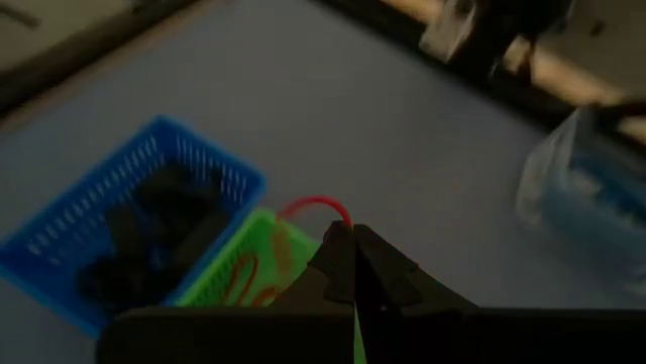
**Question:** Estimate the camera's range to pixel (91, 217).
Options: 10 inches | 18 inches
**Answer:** 10 inches

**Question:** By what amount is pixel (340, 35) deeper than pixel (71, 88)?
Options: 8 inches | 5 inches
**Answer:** 5 inches

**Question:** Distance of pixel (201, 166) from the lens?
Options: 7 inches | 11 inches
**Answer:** 11 inches

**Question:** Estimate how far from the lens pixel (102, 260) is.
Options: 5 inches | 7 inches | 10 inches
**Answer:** 10 inches

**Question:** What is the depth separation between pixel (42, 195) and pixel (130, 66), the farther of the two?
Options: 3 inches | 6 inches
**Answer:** 3 inches

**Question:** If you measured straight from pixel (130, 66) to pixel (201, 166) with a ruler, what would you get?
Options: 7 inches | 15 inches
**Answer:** 7 inches

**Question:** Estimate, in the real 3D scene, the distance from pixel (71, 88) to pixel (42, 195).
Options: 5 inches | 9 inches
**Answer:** 5 inches

